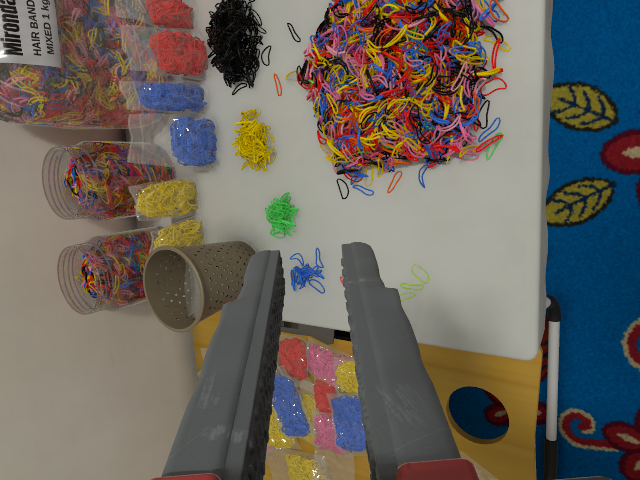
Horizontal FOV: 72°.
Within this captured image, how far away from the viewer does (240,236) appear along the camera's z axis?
631mm

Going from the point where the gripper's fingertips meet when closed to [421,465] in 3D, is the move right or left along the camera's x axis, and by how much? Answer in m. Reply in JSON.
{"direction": "right", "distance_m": 0.019}

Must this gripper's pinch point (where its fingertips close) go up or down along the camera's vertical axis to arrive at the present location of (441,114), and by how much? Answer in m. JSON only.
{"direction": "up", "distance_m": 0.136}

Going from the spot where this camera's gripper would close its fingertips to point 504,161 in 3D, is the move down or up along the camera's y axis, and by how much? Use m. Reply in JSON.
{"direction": "up", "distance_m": 0.086}

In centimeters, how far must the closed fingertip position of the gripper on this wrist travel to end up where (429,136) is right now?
32.8

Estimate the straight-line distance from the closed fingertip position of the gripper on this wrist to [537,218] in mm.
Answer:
334

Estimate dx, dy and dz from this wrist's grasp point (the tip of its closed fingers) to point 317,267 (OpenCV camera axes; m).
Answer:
(0.000, 0.025, 0.398)

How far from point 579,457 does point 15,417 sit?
0.890 metres

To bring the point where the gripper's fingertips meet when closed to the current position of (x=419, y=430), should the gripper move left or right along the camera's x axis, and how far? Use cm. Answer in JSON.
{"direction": "right", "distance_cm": 2.0}

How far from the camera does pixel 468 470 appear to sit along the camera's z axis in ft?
0.228

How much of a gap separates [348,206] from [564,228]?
1.342 feet

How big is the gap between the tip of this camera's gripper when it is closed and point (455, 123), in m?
0.327

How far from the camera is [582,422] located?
29.68 inches

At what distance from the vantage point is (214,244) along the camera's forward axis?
58.3 centimetres

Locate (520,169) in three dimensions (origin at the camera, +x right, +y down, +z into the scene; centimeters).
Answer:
(19.2, -6.7, 42.5)

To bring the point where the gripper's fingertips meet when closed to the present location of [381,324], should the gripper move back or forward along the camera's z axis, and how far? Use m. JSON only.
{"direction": "back", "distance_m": 0.057}

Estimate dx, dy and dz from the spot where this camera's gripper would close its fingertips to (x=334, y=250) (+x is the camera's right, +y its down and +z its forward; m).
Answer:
(0.021, 0.003, 0.384)

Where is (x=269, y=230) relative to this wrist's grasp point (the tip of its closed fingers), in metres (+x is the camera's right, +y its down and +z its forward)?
(-0.066, -0.023, 0.433)

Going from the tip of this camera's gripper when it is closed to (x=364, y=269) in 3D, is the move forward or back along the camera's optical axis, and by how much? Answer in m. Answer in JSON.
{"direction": "back", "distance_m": 0.026}

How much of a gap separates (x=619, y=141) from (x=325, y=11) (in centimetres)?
48.1
